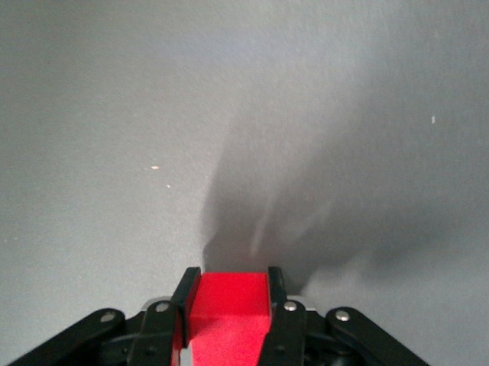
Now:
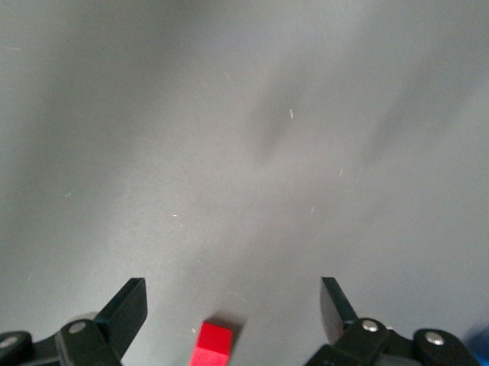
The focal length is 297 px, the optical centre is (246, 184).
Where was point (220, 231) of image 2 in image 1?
[245, 184]
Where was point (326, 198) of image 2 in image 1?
[476, 71]
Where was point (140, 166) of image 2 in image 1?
[93, 76]
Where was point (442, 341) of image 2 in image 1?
on the gripper
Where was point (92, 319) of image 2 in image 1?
on the gripper
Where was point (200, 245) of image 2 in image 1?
[211, 218]
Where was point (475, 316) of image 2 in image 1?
out of view
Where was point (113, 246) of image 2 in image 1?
[71, 233]
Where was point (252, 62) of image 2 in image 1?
out of view
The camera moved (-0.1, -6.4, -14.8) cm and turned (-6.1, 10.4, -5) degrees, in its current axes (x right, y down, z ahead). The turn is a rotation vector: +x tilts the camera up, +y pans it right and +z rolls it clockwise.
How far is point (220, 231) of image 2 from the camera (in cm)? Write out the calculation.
In image 1: (245, 184)
Lens distortion: small
Corrected for the turn = (245, 184) rotated by (6.1, -10.4, 5) degrees = (192, 149)
Disparity in y = 149 - 231 = -82 px
Pixels from centre = 149 - 184 = -35 px
Depth = (focal length × move down - pixels from centre × move ahead) / disparity = (297 × (-6.4) - (-35) × (-14.8)) / (-82) = (-1900.8 - 518) / (-82) = -2418.8 / (-82) = 29.5 cm
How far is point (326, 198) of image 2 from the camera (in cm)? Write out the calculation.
In image 1: (476, 71)
Lens distortion: small
Corrected for the turn = (476, 71) rotated by (6.1, -10.4, 5) degrees = (416, 66)
Disparity in y = 66 - 198 = -132 px
Pixels from centre = 66 - 184 = -118 px
Depth = (focal length × move down - pixels from centre × move ahead) / disparity = (297 × (-6.4) - (-118) × (-14.8)) / (-132) = (-1900.8 - 1746.4) / (-132) = -3647.2 / (-132) = 27.6 cm
